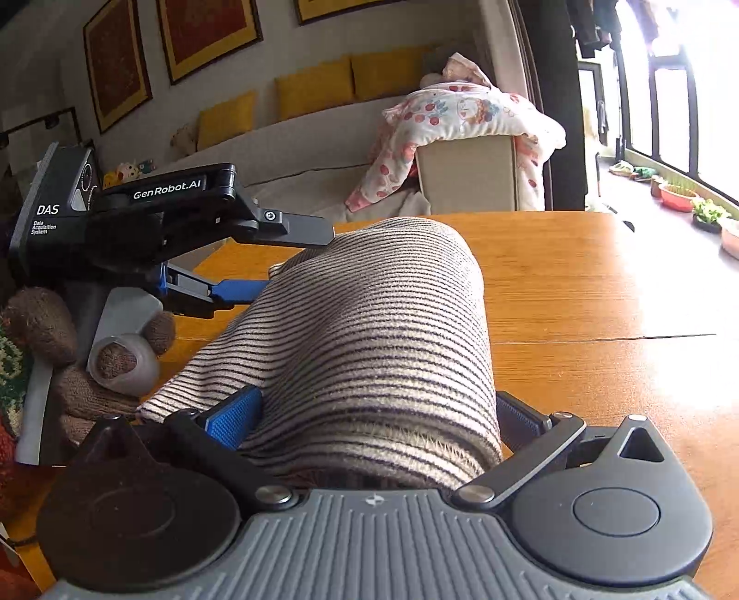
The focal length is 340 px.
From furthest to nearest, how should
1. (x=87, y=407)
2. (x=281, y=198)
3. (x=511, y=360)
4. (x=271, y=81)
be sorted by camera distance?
(x=271, y=81)
(x=281, y=198)
(x=511, y=360)
(x=87, y=407)

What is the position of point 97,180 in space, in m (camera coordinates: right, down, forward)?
(-2.165, -1.032, 1.884)

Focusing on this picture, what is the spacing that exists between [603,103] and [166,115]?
12.986 feet

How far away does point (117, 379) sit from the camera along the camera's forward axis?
0.441ft

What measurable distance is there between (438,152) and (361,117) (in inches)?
30.75

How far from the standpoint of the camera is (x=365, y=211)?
85.1cm

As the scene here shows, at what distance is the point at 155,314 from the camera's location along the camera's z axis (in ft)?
0.552

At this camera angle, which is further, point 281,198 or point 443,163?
point 281,198

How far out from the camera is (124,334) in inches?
5.60

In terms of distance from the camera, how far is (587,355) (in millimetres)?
190

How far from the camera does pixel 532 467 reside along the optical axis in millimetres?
63

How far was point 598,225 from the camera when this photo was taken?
34.5 centimetres

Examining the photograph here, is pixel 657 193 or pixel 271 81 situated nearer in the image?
pixel 271 81

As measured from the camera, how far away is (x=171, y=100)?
61.31 inches

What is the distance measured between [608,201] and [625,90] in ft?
6.101

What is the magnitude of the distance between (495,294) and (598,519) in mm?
235

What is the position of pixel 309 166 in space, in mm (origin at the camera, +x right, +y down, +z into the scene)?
(-300, -668, 1459)
